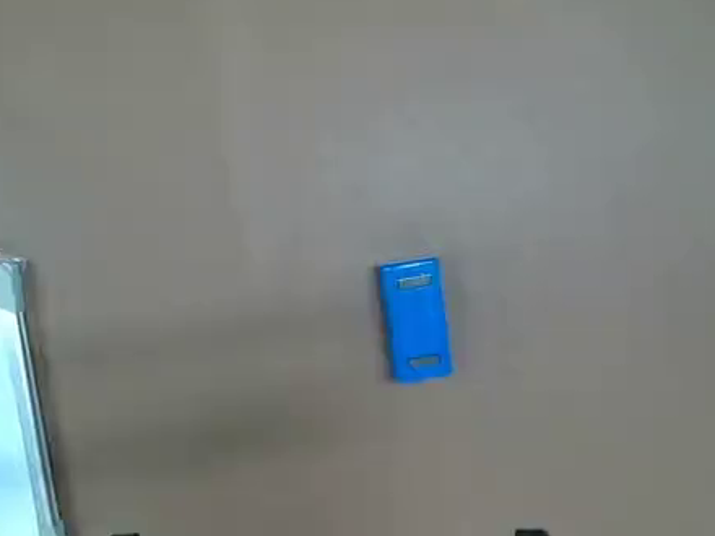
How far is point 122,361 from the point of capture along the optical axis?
0.583m

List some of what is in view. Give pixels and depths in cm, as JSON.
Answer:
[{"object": "eraser", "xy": [411, 319], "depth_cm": 55.9}]

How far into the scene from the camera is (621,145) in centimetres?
58.8

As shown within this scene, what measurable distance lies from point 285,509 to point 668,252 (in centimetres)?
44.3

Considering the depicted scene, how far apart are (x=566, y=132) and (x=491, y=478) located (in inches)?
13.25

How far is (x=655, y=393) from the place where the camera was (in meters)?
0.600

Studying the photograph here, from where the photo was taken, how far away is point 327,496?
0.595 metres

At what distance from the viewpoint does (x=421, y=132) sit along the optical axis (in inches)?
22.94

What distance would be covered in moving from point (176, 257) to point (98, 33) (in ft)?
0.676

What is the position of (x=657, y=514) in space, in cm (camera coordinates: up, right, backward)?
(-24.7, 30.1, -60.6)

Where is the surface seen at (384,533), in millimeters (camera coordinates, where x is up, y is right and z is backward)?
(-260, 26, -598)

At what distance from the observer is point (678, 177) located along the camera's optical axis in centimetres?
59.1

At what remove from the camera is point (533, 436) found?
59.8cm

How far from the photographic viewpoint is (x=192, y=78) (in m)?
0.574

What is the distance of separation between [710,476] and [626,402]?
120 mm
